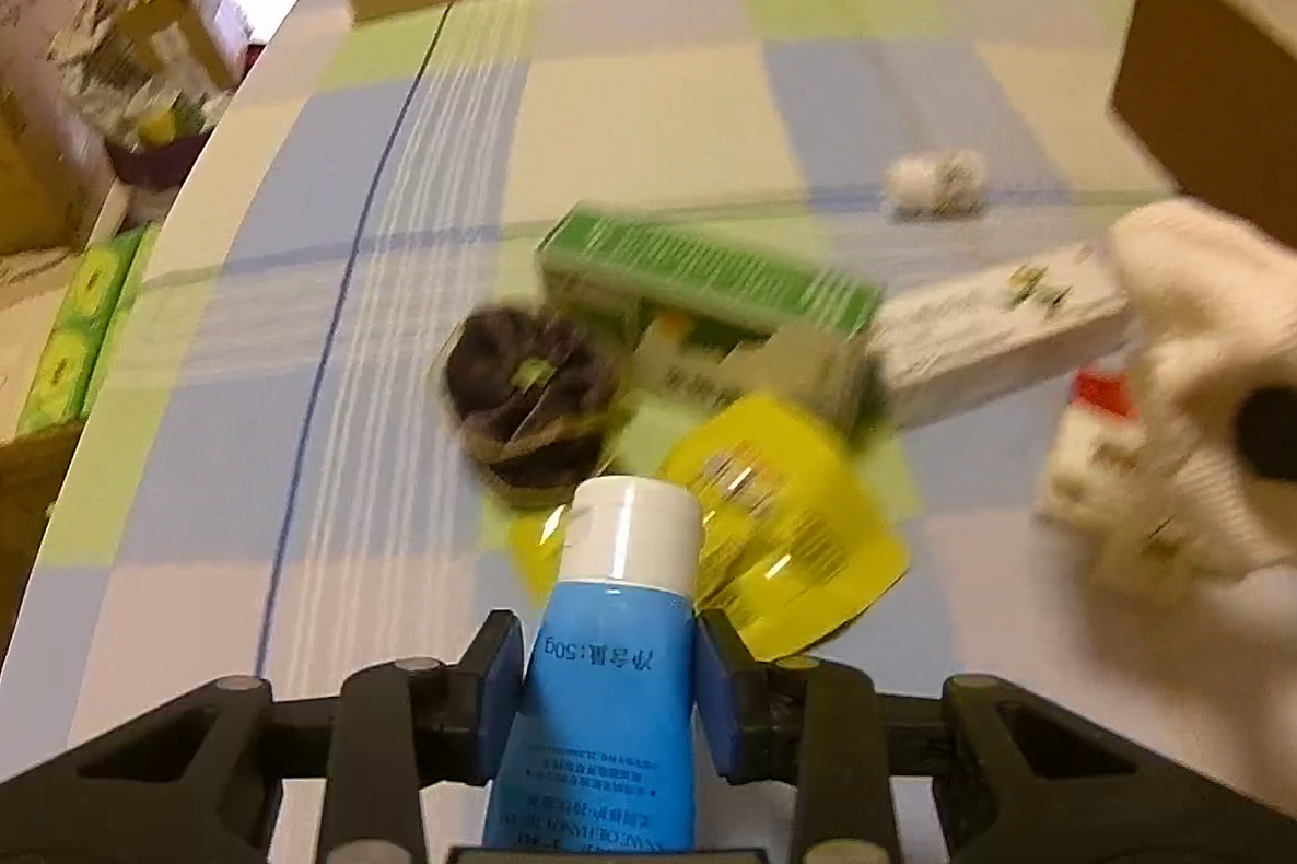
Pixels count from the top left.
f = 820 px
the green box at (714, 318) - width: 56mm
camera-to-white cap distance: 156mm
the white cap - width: 27mm
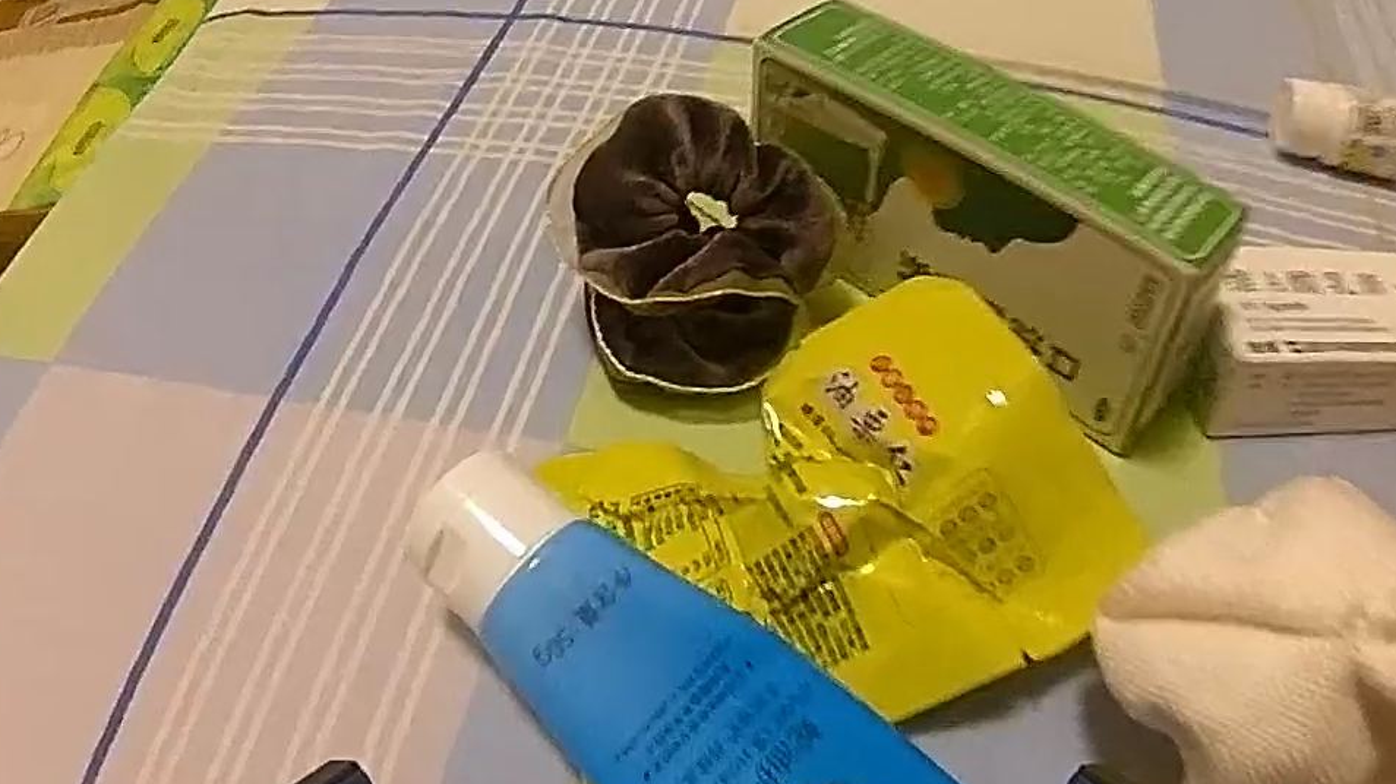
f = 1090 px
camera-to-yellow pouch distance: 190mm
